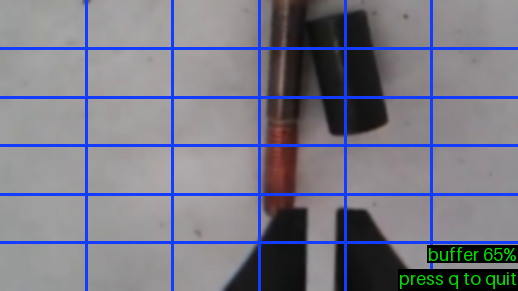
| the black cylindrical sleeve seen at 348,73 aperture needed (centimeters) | 1.7 |
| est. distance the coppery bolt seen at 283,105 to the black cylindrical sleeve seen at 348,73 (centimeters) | 2.1 |
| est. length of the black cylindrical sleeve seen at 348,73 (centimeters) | 3.3 |
